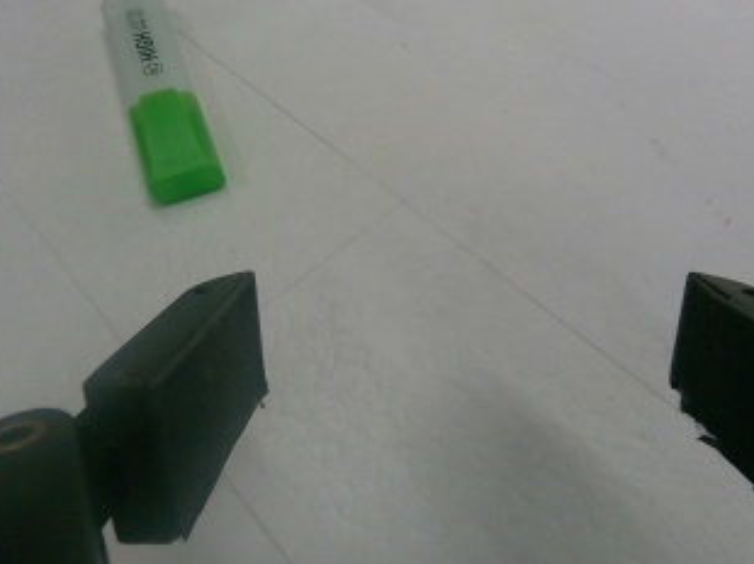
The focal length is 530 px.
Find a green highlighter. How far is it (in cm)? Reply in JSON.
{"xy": [183, 168], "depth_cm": 16.8}
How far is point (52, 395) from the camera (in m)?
0.139
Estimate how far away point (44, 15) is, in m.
0.239
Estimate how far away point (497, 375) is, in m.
0.144
